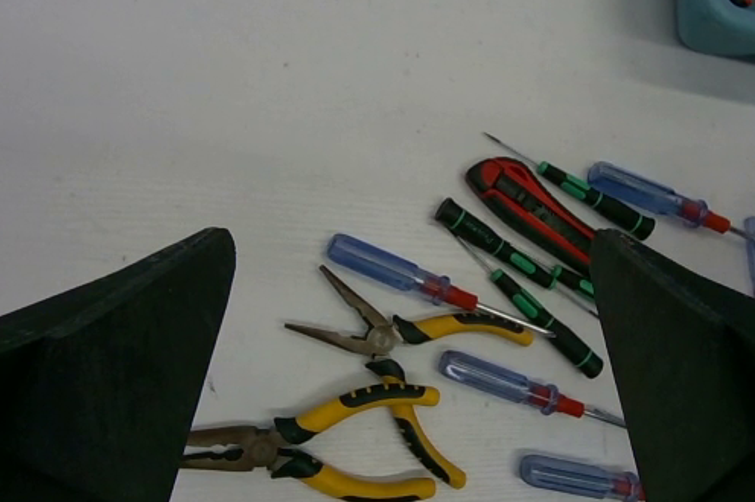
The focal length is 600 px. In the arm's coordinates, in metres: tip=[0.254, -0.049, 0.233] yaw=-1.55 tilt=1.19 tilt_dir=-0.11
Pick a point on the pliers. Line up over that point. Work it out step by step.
Pliers: pixel (258, 447)
Where the gripper would land: (308, 304)
Offset right in the picture: about -0.026 m
Offset up in the picture: about -0.079 m
Picture right, in the arm's axes = (cos(yaw), sin(yaw)) = (cos(-1.55), sin(-1.55)) = (0.021, -1.000)
Picture up, in the arm's axes = (-sin(yaw), cos(yaw)) = (1.000, 0.021)
Move = offset right * picture right + offset up * picture up = -0.026 * (0.021, -1.000) + (-0.079) * (1.000, 0.021) = (-0.080, 0.024) m
Goal = tip + move = (0.254, -0.049) + (-0.080, 0.024) = (0.174, -0.025) m
Length of the move = sqrt((-0.080)^2 + 0.024^2) = 0.084 m
Lined up before the move (within 0.02 m)? 0.084 >= 0.02, so no
